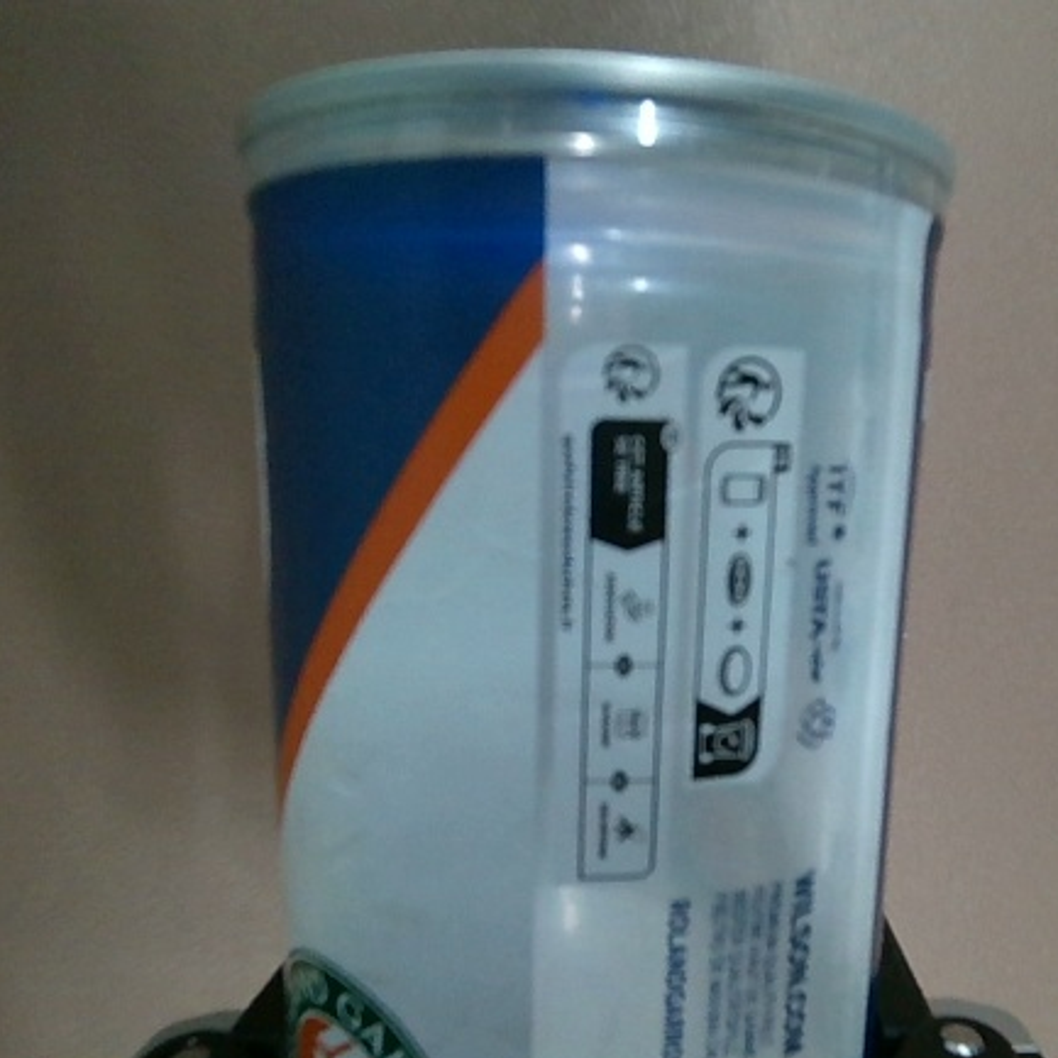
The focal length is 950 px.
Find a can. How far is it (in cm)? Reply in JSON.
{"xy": [592, 304], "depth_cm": 8.7}
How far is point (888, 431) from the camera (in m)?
0.102
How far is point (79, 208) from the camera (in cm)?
15.5
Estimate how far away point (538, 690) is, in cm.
9.1
